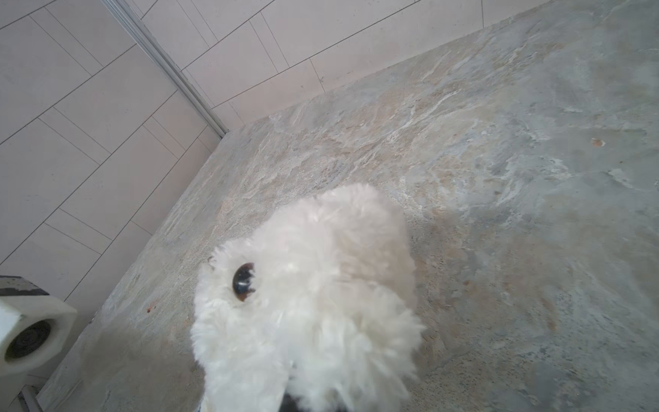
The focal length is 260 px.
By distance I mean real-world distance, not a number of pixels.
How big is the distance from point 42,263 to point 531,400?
0.79m

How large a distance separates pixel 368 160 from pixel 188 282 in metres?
0.34

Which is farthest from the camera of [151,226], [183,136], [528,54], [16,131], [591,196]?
[183,136]

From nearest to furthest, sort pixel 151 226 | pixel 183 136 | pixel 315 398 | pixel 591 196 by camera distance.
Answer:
pixel 315 398
pixel 591 196
pixel 151 226
pixel 183 136

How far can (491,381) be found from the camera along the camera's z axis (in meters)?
0.18

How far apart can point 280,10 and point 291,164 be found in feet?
1.05

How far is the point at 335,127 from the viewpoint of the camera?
1.612 ft

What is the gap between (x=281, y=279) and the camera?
0.09 m

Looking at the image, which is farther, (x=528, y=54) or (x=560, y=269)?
(x=528, y=54)

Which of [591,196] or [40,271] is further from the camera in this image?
[40,271]

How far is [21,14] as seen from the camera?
0.49 m

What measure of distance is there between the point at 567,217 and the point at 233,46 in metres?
0.71

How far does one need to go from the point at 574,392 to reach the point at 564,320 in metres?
0.04

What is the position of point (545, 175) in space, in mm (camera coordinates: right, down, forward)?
(195, -25, 250)

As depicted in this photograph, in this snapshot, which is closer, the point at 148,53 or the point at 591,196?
the point at 591,196

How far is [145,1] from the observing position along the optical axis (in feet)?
2.00

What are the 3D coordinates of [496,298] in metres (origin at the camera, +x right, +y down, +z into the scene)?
(0.128, 0.067, 0.205)

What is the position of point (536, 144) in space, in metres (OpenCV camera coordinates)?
(0.204, -0.057, 0.274)

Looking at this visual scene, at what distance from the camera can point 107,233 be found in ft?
1.89

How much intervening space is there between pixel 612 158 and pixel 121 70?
0.91 meters

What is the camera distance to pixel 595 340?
169mm

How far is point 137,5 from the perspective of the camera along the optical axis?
62.2cm

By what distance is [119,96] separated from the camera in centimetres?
62.2
